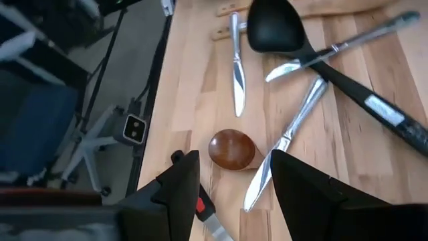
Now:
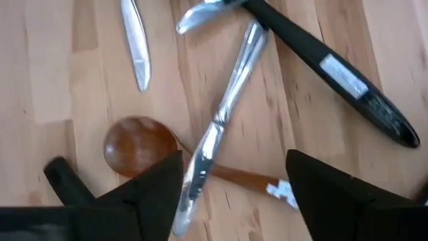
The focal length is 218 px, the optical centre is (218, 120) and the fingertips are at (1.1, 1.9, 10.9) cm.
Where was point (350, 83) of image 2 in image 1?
[388, 114]
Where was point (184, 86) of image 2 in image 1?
[265, 115]
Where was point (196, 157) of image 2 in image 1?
[266, 160]
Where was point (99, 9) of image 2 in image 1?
[220, 69]
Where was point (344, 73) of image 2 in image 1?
[383, 107]
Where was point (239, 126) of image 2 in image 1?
[301, 143]
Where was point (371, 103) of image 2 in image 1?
[408, 129]
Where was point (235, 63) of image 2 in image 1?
[302, 102]
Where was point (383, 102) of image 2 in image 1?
[420, 129]
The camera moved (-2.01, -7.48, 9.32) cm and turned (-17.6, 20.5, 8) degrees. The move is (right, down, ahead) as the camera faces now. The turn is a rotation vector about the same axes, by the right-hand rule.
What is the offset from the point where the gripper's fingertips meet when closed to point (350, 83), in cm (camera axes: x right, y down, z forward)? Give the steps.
In image 1: (388, 114)
Lens distortion: small
Corrected for the turn = (388, 114) rotated by (17.6, -20.5, -8) degrees = (287, 35)
Parallax in x = 287 - 350 = -63 px
Pixels from centre = 287 - 218 = 69 px
Depth = (focal length * move right - pixels from centre * move ahead) / parallax = (218 * (-2.01) - 69 * 9.32) / (-63) = (-438.18 - 643.08) / (-63) = -1081.26 / (-63) = 17.2 cm
Right of the camera = (x - centre x) * depth / focal length = (350 - 218) * 17.2 / 218 = 10.4 cm
Down from the camera = (y - centre y) * depth / focal length = (83 - 120) * 17.2 / 218 = -2.9 cm
Offset = (right, down, depth) - fingertips = (10.4, -2.9, 17.2) - (1.1, 1.9, 10.9) = (9.3, -4.8, 6.3) cm
Between the fingers? no
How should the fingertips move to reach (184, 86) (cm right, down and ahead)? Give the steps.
In image 1: (265, 115)
Lens distortion: small
Corrected for the turn = (265, 115) rotated by (17.6, -20.5, -8) degrees = (180, 44)
Parallax in y = 44 - 86 = -42 px
Pixels from centre = 44 - 120 = -76 px
Depth = (focal length * move down - pixels from centre * move ahead) / parallax = (218 * (-7.48) - (-76) * 9.32) / (-42) = (-1630.64 - (-708.32)) / (-42) = -922.32 / (-42) = 22.0 cm
Right of the camera = (x - centre x) * depth / focal length = (184 - 218) * 22.0 / 218 = -3.4 cm
Down from the camera = (y - centre y) * depth / focal length = (86 - 120) * 22.0 / 218 = -3.4 cm
Offset = (right, down, depth) - fingertips = (-3.4, -3.4, 22.0) - (1.1, 1.9, 10.9) = (-4.5, -5.3, 11.1) cm
Between the fingers? no
